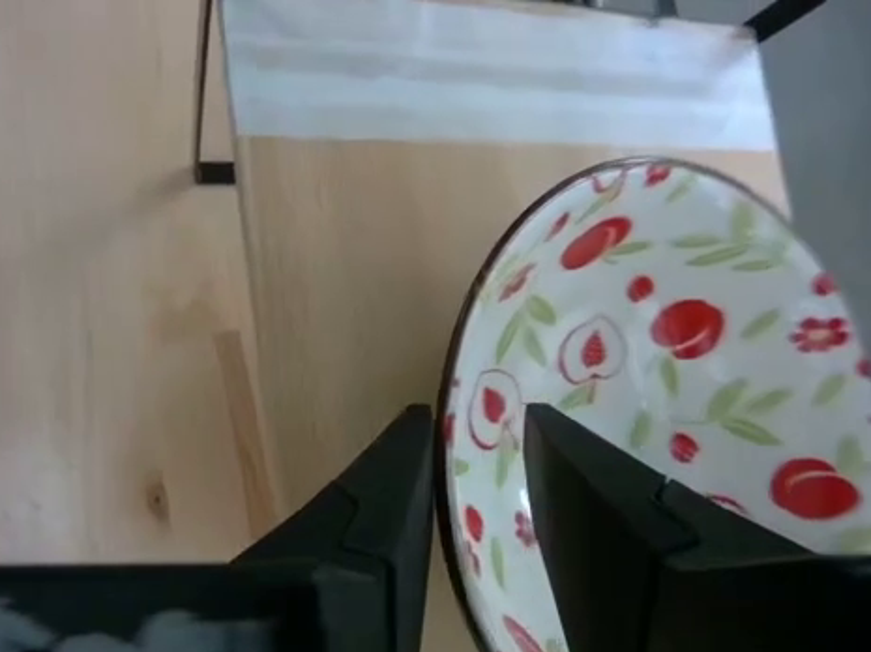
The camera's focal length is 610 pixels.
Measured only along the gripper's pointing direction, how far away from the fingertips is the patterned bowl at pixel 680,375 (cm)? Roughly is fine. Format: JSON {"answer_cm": 5}
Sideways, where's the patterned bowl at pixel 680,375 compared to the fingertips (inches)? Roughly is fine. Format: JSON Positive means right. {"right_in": 2}
